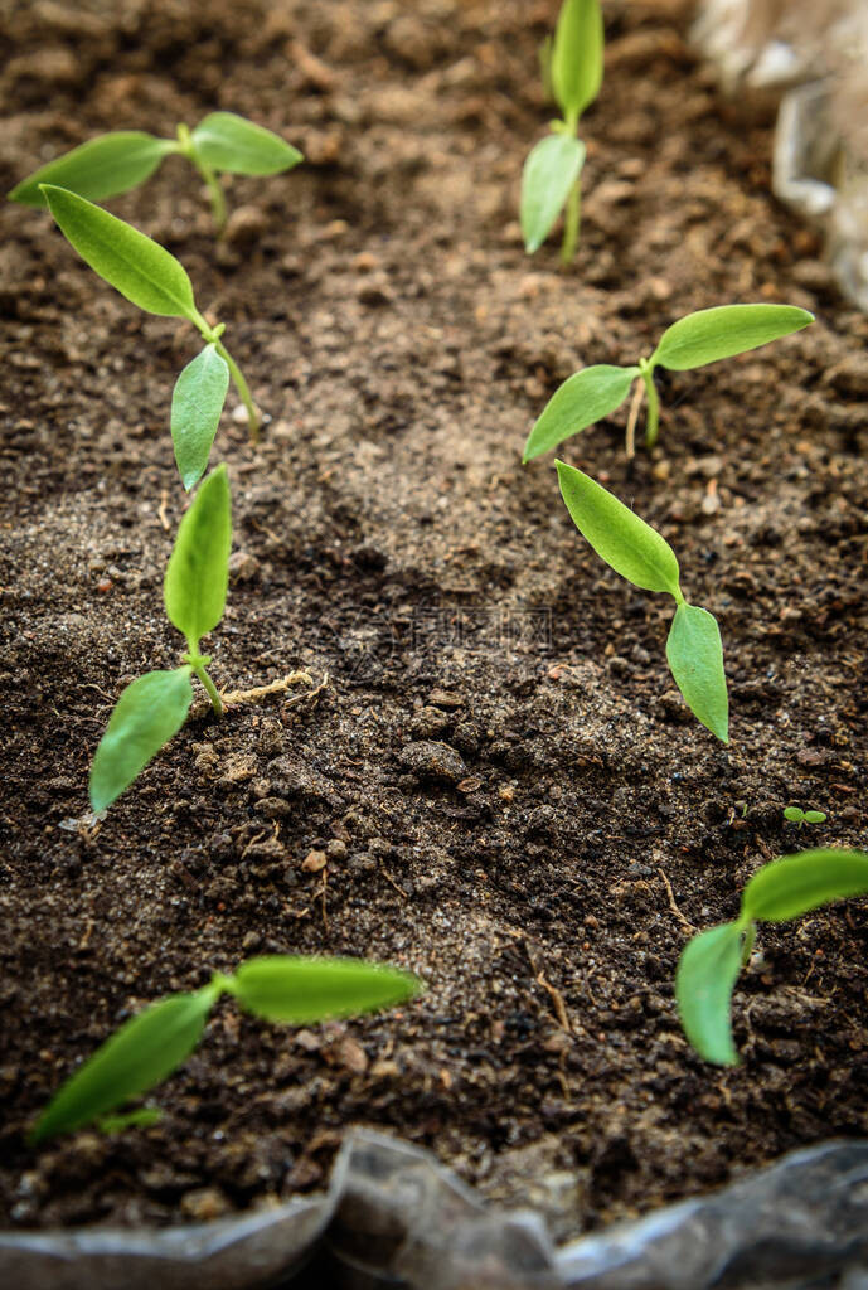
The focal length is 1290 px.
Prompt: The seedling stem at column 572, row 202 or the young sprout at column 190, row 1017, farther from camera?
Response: The seedling stem.

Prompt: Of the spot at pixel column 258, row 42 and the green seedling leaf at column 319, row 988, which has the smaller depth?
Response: The green seedling leaf at column 319, row 988.

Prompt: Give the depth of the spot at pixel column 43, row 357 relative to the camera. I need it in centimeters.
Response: 21.0 centimeters.

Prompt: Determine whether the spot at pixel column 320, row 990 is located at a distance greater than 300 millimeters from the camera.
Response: Nope.

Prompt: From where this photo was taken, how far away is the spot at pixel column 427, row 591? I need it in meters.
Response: 0.188 meters.

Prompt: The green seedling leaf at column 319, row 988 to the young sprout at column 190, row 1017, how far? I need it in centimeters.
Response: 1.4 centimeters.

